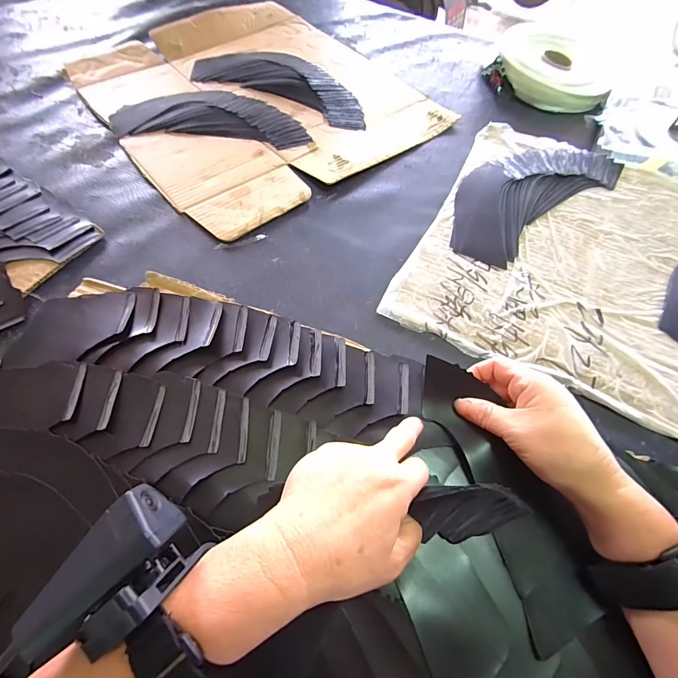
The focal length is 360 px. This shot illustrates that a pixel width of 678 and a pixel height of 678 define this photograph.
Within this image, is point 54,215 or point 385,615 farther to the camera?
point 54,215

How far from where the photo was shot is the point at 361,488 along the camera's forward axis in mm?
195

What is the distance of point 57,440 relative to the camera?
258mm

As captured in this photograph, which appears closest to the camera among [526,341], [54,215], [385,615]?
[385,615]

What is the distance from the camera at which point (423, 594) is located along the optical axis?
0.745 feet

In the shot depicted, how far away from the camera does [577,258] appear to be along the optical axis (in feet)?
1.298

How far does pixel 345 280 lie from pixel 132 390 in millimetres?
217

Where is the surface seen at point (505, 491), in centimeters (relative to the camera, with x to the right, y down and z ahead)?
(10.7, 9.8, 23.2)

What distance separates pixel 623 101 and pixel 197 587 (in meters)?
0.772

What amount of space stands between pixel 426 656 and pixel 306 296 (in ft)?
0.938

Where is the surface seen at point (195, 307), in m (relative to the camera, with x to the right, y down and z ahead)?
(-0.131, -0.029, 0.330)

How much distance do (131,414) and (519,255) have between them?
40.1 cm

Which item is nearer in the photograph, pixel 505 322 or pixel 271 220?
pixel 505 322

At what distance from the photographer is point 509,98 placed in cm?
56.0

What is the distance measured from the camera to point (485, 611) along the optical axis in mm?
223

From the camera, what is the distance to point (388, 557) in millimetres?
192

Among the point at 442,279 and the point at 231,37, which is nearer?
the point at 442,279

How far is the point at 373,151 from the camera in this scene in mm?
470

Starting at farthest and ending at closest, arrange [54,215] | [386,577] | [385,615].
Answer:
[54,215]
[385,615]
[386,577]

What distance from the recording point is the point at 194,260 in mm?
380

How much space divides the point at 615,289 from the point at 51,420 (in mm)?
529

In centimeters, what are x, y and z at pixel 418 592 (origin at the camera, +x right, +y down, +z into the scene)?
(5.0, 16.0, 22.8)

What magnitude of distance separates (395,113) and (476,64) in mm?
219
